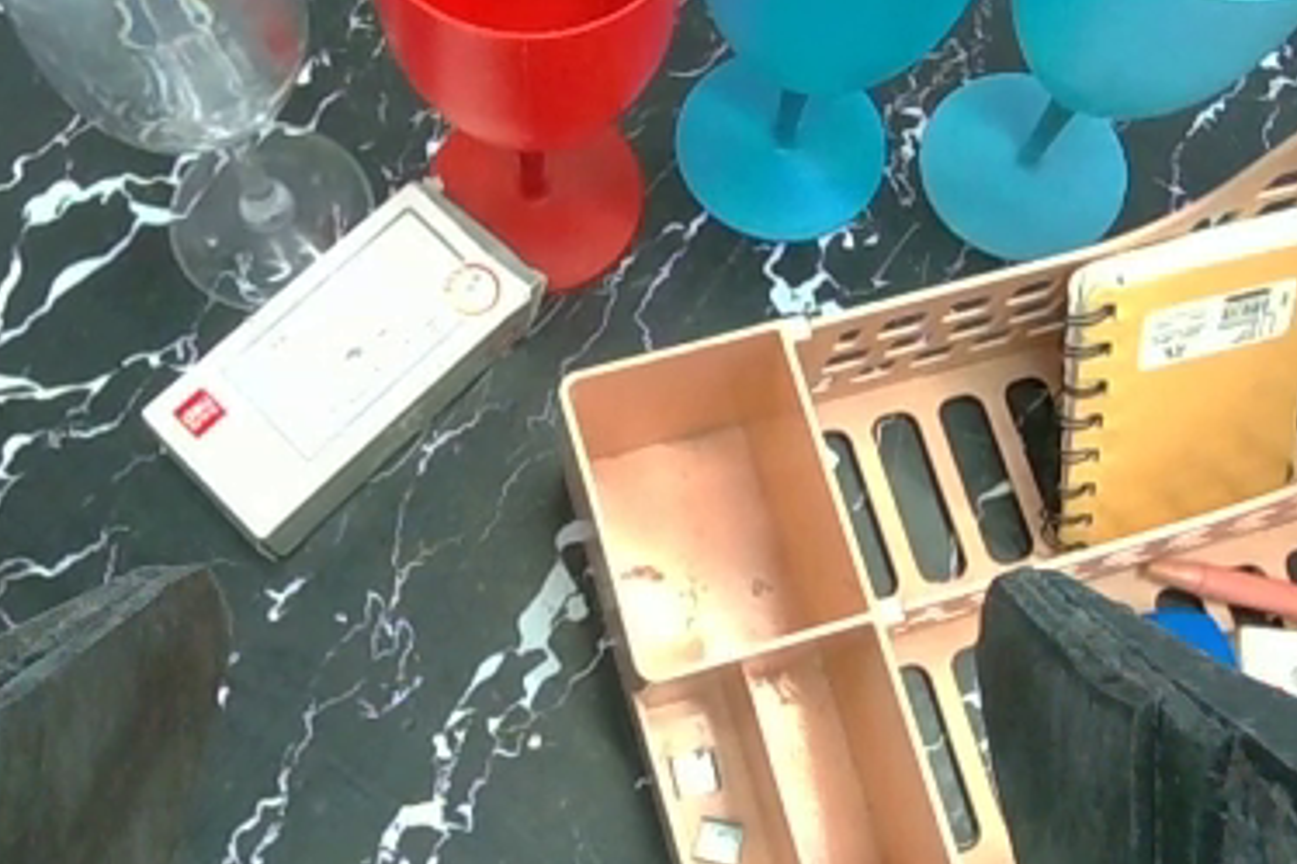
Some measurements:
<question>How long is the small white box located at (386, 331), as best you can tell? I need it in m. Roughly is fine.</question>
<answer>about 0.11 metres</answer>
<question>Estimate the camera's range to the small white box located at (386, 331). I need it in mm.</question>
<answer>about 418 millimetres</answer>
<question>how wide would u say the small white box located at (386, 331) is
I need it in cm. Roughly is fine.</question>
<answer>about 6 centimetres</answer>
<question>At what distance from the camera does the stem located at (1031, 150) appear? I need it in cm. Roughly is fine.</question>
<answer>about 47 centimetres</answer>
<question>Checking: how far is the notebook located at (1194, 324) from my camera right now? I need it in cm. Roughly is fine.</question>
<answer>about 39 centimetres</answer>
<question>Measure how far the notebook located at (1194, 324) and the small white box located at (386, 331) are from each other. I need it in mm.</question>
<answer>about 239 millimetres</answer>
